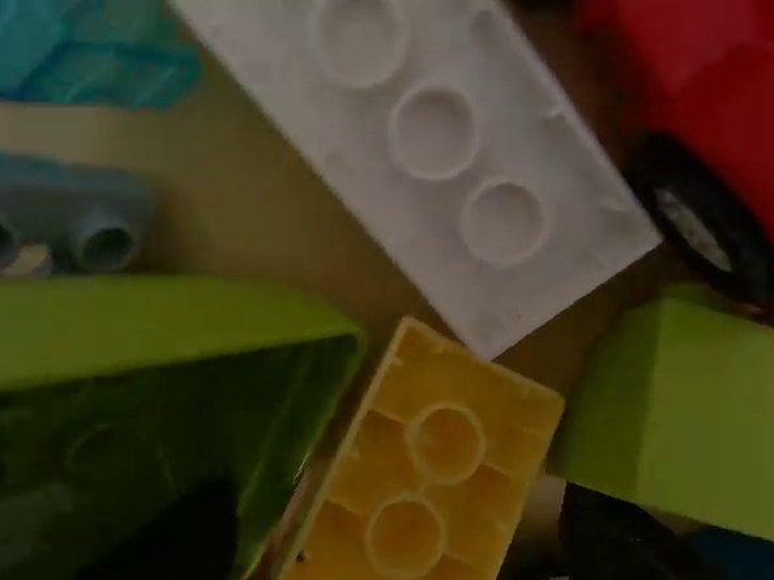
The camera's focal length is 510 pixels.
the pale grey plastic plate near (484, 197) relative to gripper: right by 1.2 cm; up by 5.6 cm; forward by 0.5 cm
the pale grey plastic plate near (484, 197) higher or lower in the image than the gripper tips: higher
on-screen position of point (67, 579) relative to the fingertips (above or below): below
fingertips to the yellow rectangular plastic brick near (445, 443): 1.5 cm
